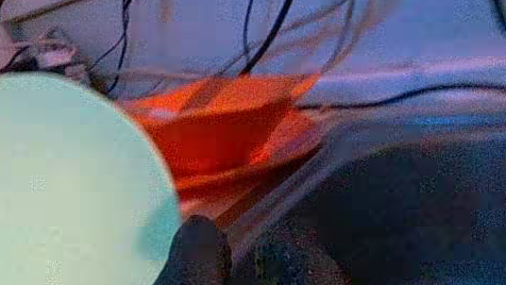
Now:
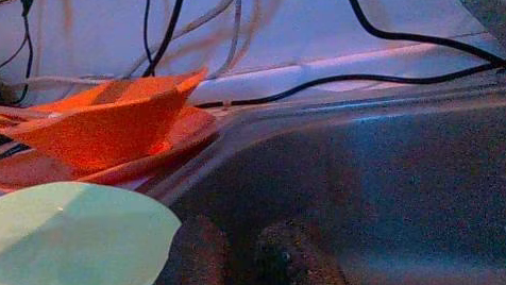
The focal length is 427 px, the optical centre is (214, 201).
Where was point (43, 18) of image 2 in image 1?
[142, 10]
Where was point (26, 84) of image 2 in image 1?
[117, 75]
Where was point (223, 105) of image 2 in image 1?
[322, 108]
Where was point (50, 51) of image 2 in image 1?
[145, 43]
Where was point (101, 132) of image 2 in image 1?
[208, 136]
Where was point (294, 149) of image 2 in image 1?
[405, 164]
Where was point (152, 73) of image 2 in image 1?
[248, 73]
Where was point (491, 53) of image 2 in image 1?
out of view
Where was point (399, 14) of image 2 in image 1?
out of view
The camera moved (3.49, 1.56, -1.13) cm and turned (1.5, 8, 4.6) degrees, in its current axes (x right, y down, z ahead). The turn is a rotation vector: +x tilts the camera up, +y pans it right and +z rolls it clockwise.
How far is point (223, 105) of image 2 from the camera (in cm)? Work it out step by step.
In image 1: (322, 108)
Lens distortion: small
Corrected for the turn = (322, 108) rotated by (-1.5, -8, -4.6) degrees = (253, 116)
Parallax in x = 253 - 223 = 30 px
Pixels from centre = 253 - 214 = 39 px
Depth = (focal length × move right - pixels from centre × move ahead) / parallax = (427 × 3.49 - 39 × (-1.13)) / 30 = (1490.23 - (-44.07)) / 30 = 1534.3 / 30 = 51.1 cm
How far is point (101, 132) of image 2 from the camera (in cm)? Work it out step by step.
In image 1: (208, 136)
Lens distortion: small
Corrected for the turn = (208, 136) rotated by (-1.5, -8, -4.6) degrees = (143, 150)
Parallax in x = 143 - 101 = 42 px
Pixels from centre = 143 - 214 = -71 px
Depth = (focal length × move right - pixels from centre × move ahead) / parallax = (427 × 3.49 - (-71) × (-1.13)) / 42 = (1490.23 - 80.23) / 42 = 1410 / 42 = 33.6 cm
